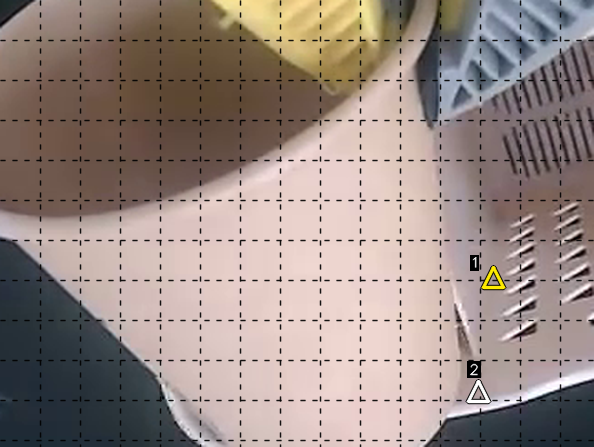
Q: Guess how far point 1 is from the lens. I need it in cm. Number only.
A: 27
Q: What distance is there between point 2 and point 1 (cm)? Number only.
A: 6
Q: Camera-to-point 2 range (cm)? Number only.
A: 21
